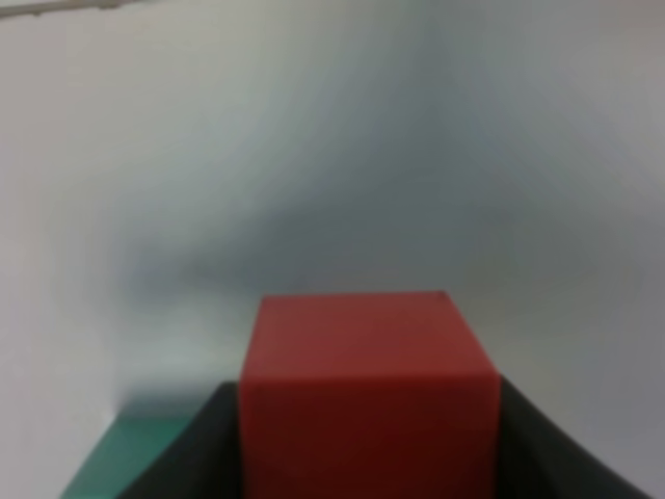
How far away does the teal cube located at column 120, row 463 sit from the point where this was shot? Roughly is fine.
about 16 cm

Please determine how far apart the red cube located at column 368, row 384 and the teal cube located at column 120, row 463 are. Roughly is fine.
about 9 cm

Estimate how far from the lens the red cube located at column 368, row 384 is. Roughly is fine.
about 10 cm

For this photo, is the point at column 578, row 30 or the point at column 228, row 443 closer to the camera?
the point at column 228, row 443

